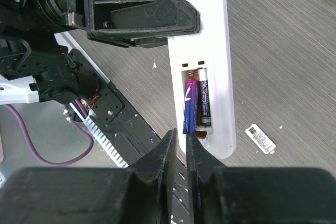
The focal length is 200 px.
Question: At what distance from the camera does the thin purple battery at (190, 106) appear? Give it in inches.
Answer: 6.0 inches

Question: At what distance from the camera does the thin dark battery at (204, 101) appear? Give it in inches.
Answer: 6.2 inches

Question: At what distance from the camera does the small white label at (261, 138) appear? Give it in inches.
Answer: 14.5 inches

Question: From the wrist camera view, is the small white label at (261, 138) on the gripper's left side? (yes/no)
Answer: no

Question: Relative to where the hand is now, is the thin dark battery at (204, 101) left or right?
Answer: right

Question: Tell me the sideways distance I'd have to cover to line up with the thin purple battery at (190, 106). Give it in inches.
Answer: 0.3 inches to the right

